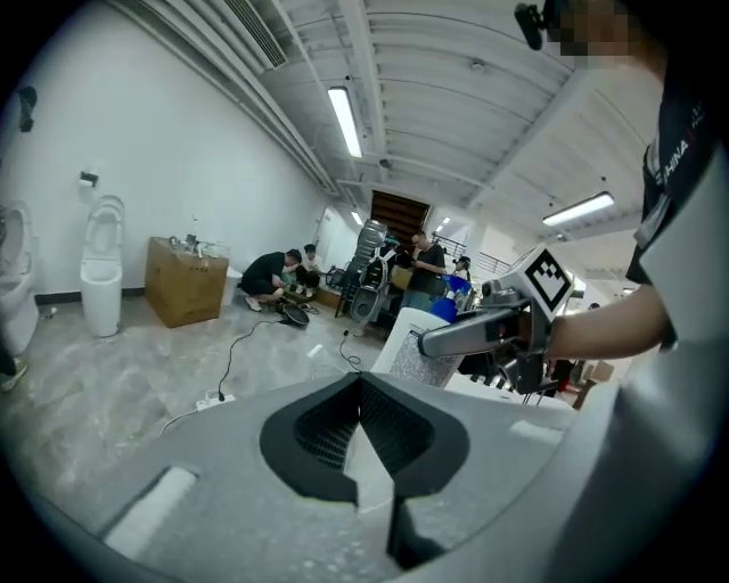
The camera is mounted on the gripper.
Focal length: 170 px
the spot at pixel [286, 211] depth estimate (m): 3.2
estimated 3D distance, the spot at pixel [425, 228] to the spot at pixel [292, 213] (m): 3.0
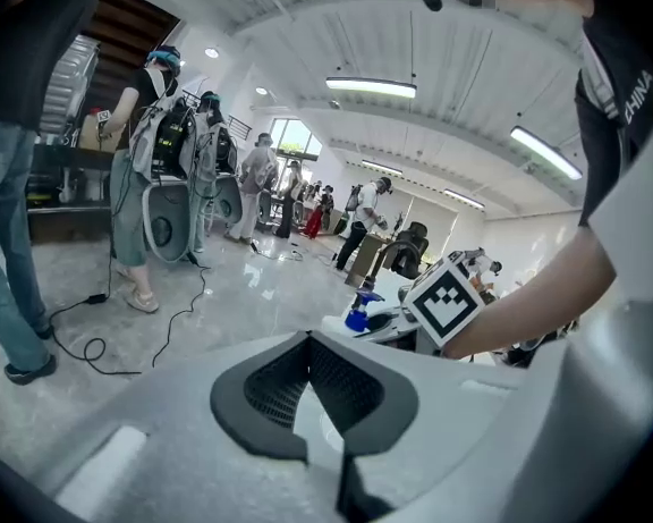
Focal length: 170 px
the spot at pixel [323, 118] depth estimate (m): 3.2
estimated 3D distance, the spot at pixel [289, 121] to the spot at pixel [323, 118] (m): 1.5
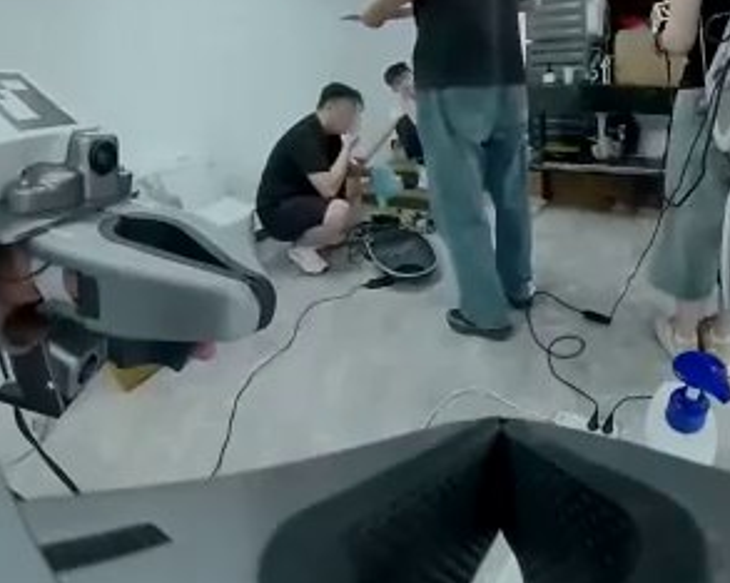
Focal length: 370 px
the spot at pixel [701, 26] depth estimate (m): 0.5
estimated 3D distance, the spot at pixel [462, 337] to the spot at pixel [250, 140] (m): 2.1
